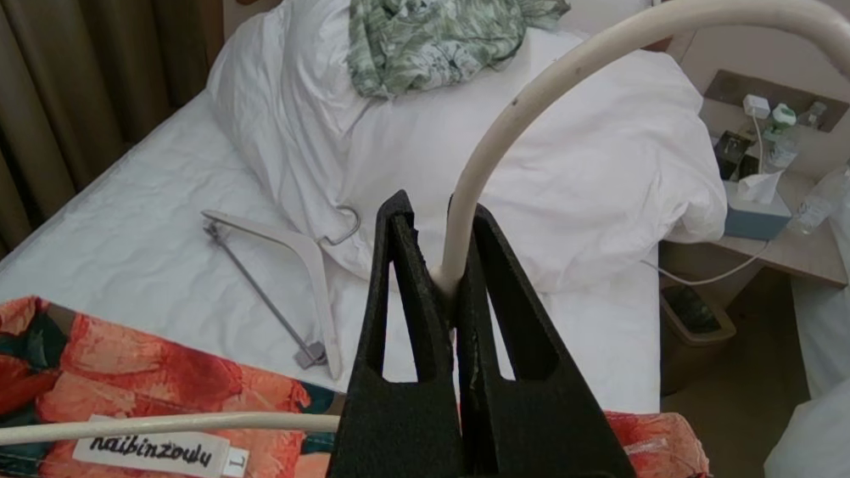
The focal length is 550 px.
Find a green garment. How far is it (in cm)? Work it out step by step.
Location: (440, 17)
Edges: (351, 2), (518, 47)
Span in the image = √((518 - 351)² + (47 - 2)²) = 173 px
True span ≈ 30.6 cm
Distance = focal length × true span / span in the image = 550 × 30.6 / 173 = 97.3 cm
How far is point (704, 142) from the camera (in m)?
1.157
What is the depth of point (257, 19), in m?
1.252
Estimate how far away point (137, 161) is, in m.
1.193
